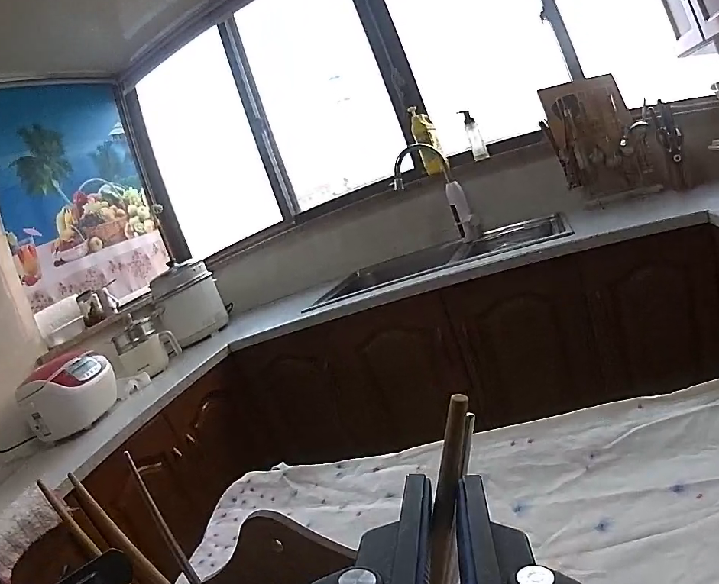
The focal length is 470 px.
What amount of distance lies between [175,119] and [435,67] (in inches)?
51.28

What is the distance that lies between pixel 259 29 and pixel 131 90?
0.790 meters

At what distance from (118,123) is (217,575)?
250.6 centimetres

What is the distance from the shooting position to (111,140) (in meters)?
2.066

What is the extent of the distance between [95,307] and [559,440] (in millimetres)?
1754

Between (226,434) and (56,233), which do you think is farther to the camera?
(56,233)

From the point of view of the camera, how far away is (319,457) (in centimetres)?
149.7

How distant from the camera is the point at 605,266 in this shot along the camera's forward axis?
1031 mm

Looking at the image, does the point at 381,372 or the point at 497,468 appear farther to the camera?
the point at 381,372

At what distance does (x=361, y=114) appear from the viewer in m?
1.884

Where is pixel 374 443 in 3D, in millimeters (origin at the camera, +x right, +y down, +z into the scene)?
(39, 466, 1405)

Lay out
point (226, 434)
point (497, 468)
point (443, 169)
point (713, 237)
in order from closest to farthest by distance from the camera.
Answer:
point (497, 468) < point (713, 237) < point (226, 434) < point (443, 169)

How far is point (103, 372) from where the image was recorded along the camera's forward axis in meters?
1.233

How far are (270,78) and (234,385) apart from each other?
136.8cm

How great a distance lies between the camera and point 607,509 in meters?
0.307

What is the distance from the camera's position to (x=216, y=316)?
1808 millimetres

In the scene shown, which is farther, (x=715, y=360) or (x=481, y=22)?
(x=481, y=22)

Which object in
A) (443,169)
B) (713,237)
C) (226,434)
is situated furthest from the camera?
(443,169)

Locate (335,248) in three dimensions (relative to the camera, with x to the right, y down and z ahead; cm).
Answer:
(-10.0, -18.1, 194.9)

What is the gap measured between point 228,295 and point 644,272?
1.805 m

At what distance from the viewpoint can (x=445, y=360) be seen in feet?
4.084

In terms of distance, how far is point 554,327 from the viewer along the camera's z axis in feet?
3.665

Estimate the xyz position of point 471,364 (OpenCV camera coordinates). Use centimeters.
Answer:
(29.7, 19.3, 122.3)
